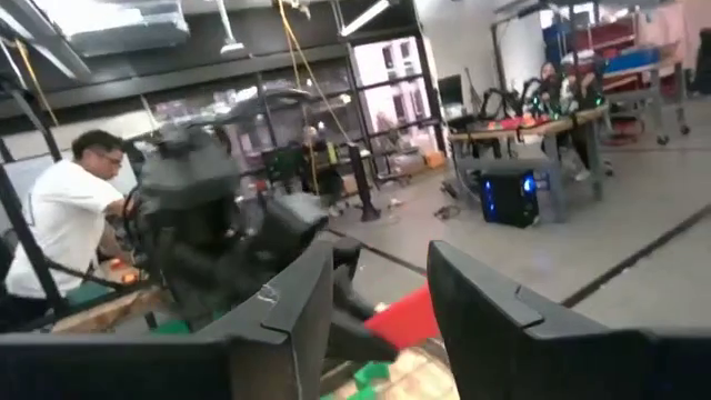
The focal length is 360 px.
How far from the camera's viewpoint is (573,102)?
3129 millimetres

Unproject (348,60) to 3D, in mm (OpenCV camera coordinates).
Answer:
(-78, -1914, 5065)

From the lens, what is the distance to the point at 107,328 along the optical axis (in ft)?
4.561

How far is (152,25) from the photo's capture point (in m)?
3.620

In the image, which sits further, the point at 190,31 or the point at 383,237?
the point at 190,31

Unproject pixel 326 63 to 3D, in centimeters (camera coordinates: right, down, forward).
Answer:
(-38.5, -184.6, 500.7)

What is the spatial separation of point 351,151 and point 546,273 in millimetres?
2726

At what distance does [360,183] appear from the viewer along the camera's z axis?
458.0 centimetres

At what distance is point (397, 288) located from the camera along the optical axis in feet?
9.007

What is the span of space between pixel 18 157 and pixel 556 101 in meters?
5.485

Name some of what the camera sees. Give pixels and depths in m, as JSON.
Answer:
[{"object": "red bar", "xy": [406, 318], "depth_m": 0.258}]

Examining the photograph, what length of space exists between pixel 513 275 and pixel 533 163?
3.639 ft

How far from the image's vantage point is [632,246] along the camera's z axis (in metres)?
2.475

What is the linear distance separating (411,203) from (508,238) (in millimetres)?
1799

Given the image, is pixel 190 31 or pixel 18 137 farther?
pixel 190 31

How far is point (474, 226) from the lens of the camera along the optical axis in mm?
3570

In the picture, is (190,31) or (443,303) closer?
(443,303)

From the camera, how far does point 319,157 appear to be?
188.34 inches
